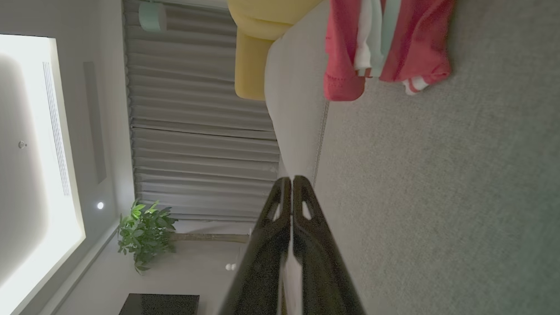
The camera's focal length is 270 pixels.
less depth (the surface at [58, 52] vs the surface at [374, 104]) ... surface at [374, 104]
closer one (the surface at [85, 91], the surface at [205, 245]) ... surface at [85, 91]
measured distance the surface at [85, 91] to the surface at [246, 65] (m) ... 1.87
